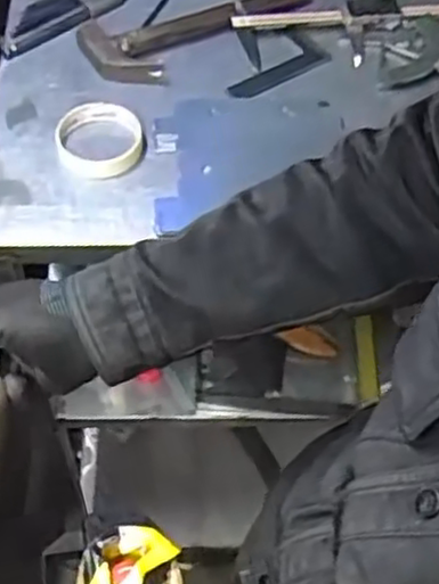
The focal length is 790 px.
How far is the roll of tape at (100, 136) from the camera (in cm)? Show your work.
Endpoints: (55, 141), (145, 141)
True size ~ 8.7 cm
Size in the image = 145 - 55 = 90 px
Distance from the camera = focal length * true size / size in the image = 790 * 8.7 / 90 = 76.4 cm
